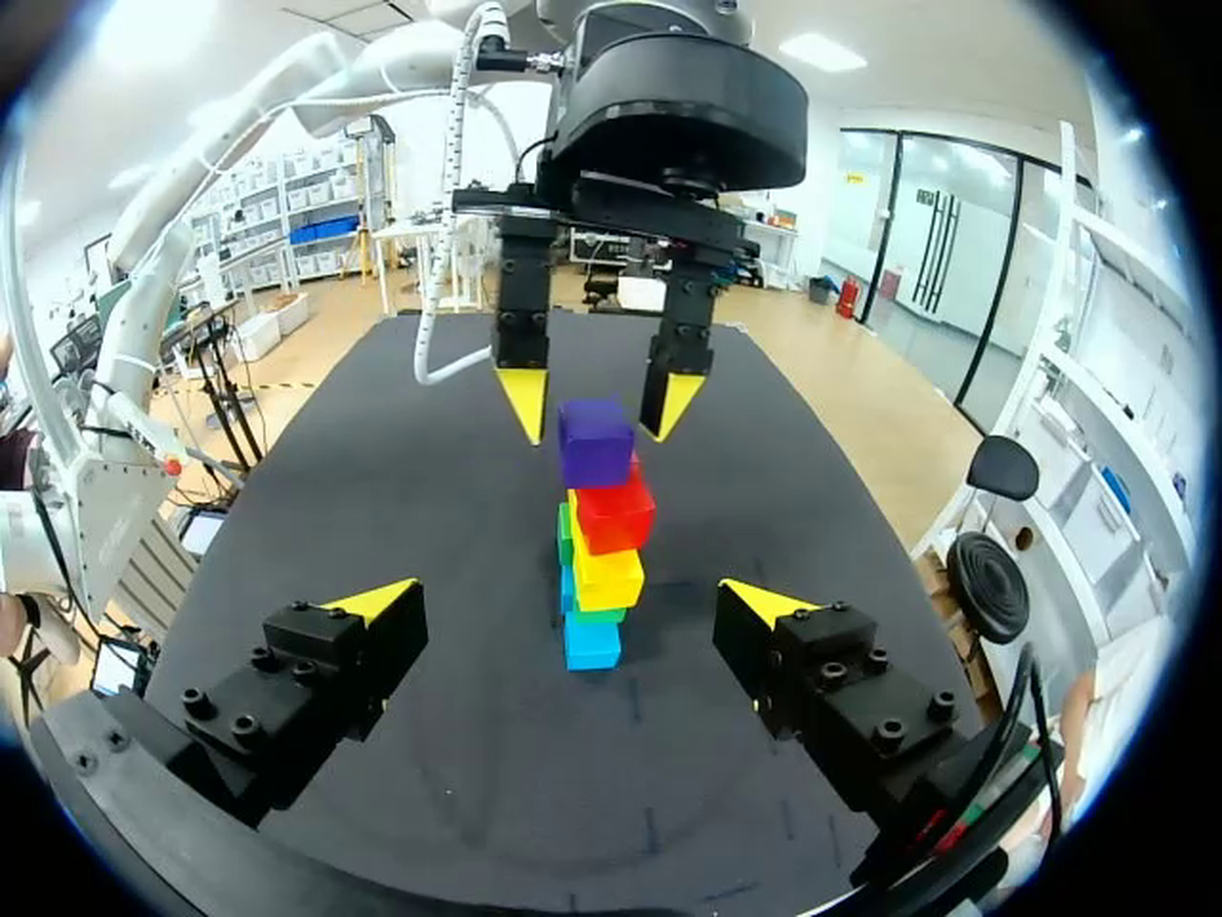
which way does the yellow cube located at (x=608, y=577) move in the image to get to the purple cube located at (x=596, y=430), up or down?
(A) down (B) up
B
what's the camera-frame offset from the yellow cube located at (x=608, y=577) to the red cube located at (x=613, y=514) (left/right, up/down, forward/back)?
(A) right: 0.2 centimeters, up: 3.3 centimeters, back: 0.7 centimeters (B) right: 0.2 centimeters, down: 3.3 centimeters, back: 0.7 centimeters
A
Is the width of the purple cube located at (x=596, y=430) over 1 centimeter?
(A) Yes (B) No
A
